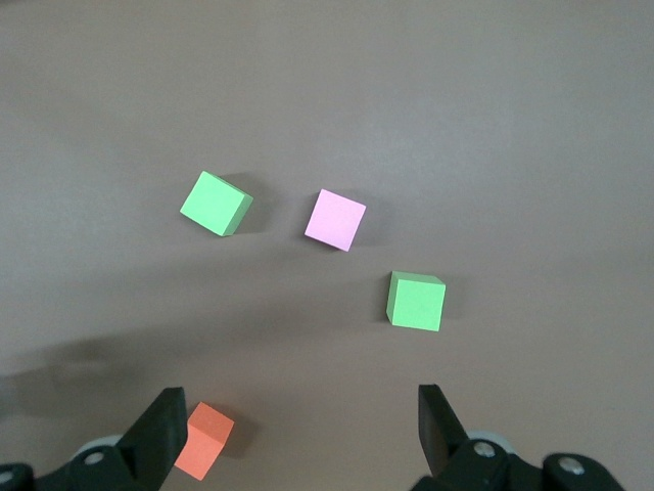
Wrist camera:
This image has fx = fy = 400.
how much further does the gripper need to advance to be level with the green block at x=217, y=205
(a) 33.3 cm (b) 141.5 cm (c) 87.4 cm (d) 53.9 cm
a

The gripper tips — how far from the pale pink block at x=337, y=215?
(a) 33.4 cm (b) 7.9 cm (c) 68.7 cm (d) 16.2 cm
a

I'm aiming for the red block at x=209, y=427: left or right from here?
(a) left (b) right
a

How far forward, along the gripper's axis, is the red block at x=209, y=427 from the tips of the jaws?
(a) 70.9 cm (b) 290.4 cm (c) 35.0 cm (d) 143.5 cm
c

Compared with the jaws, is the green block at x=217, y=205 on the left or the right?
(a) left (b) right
a

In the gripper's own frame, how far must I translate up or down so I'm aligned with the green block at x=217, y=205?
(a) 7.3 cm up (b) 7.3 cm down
a

